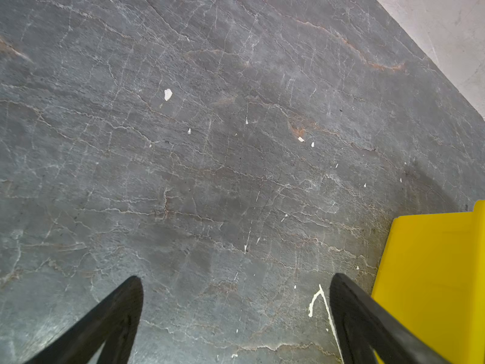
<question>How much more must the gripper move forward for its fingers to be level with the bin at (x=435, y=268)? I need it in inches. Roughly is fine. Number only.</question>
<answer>2</answer>
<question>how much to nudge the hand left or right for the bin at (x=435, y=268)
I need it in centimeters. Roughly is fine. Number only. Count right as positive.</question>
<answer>16</answer>
